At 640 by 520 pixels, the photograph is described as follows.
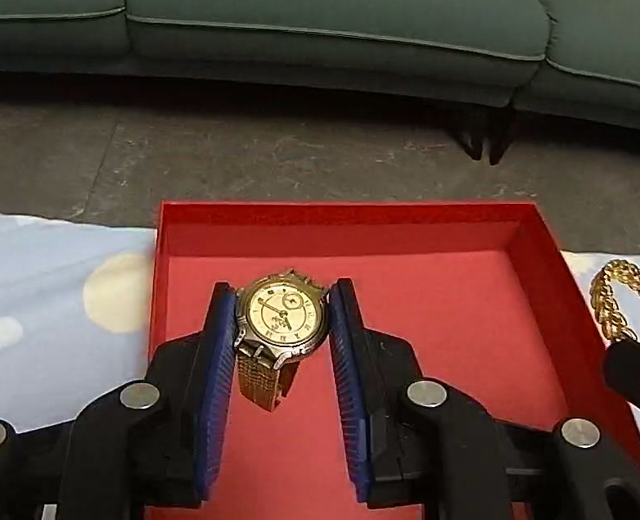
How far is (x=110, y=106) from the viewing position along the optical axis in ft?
3.14

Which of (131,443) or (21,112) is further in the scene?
(21,112)

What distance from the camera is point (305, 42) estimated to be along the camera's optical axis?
702mm

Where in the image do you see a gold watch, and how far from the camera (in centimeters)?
(281,320), 11.4 centimeters

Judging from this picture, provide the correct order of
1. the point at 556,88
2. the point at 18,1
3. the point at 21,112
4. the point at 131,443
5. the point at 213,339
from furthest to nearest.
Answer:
1. the point at 21,112
2. the point at 556,88
3. the point at 18,1
4. the point at 213,339
5. the point at 131,443

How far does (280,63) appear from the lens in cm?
74.3

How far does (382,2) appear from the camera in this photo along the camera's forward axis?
26.95 inches

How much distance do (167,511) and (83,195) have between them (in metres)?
0.72

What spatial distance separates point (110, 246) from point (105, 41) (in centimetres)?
54.5

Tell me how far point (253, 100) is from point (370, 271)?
0.81 metres

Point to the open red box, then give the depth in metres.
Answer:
(448,287), 0.322 metres

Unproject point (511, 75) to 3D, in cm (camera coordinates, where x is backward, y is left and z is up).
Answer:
(-78.4, -33.3, 30.2)

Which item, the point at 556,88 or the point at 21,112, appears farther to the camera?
the point at 21,112

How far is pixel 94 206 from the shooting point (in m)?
0.80

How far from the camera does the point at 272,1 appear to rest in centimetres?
66.1

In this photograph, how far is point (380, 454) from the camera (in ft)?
0.25

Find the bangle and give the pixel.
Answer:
[632,294]

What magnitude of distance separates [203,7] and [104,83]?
1.531 ft

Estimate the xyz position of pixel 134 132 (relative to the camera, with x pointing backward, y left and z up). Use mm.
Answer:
(-922, 362, 242)

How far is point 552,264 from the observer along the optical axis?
296 mm
